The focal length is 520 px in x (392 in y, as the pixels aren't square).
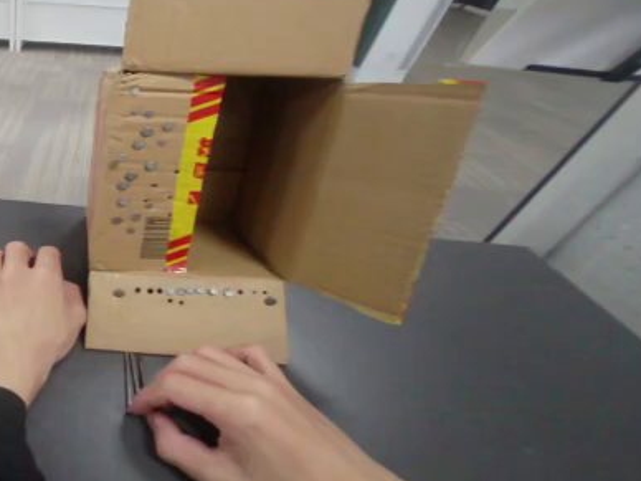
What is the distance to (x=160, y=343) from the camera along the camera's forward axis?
0.395 metres

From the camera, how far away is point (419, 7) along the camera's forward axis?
11.523 feet

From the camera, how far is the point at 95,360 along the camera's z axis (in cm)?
36.9

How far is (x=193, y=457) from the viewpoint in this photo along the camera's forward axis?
315mm

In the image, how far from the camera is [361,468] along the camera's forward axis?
0.329 meters

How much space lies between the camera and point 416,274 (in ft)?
1.331

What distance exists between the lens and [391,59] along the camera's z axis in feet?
11.783

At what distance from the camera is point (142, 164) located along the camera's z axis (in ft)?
1.181

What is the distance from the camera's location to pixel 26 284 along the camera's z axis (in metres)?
0.338
